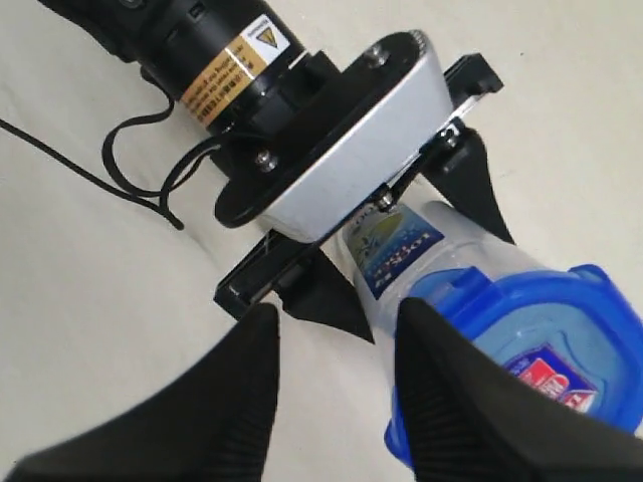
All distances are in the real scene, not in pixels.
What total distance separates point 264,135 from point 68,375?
24.9 centimetres

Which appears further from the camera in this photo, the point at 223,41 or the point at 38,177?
the point at 38,177

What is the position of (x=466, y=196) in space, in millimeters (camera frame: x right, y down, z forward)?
(58, -10, 197)

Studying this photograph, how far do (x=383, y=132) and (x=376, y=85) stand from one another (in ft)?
0.042

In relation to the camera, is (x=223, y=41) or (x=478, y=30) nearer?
(x=223, y=41)

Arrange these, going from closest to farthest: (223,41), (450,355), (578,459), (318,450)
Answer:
1. (578,459)
2. (450,355)
3. (223,41)
4. (318,450)

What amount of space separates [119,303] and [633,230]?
353 millimetres

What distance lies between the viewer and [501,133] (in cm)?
34.6

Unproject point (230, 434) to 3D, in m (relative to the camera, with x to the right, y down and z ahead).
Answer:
(-0.012, 0.028, 0.066)

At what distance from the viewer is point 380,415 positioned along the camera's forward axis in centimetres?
33.0

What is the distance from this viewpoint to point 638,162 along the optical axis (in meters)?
0.345

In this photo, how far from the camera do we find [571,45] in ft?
1.148

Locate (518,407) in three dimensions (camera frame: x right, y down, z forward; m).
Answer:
(0.028, 0.026, 0.069)

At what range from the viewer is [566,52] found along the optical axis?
1.147 ft

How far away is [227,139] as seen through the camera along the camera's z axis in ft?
0.605

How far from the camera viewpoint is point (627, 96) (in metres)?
0.348

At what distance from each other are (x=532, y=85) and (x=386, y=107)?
25.7 cm

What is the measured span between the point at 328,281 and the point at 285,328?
5.77 inches

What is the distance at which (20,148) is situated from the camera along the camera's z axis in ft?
1.123

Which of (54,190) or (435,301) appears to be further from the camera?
(54,190)

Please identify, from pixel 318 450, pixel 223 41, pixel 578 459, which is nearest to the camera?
pixel 578 459

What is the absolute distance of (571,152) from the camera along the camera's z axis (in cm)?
34.5

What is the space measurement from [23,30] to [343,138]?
1.053 ft
